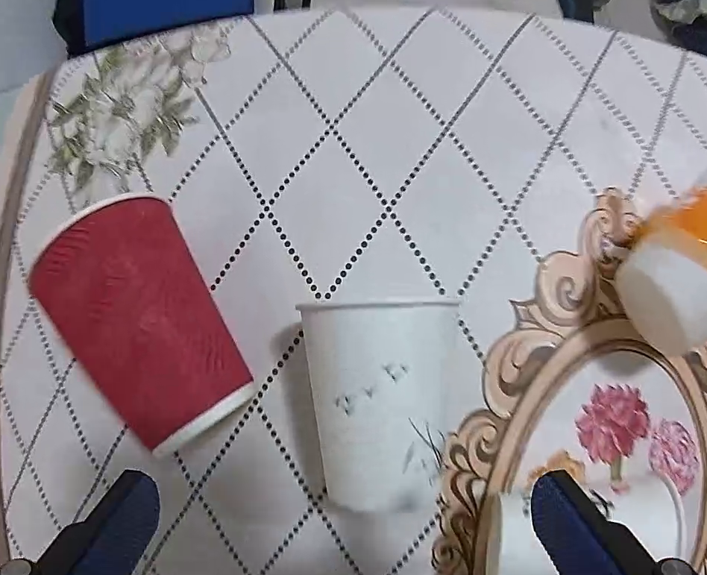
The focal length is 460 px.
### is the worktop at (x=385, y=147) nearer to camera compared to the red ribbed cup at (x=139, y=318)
No

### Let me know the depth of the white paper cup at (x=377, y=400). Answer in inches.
7.2 in

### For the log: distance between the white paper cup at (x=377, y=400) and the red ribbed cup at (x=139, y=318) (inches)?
4.4 in

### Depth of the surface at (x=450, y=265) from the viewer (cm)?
25.2 cm

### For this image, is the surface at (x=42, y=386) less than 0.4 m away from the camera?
Yes

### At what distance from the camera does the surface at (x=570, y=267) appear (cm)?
24.7 cm

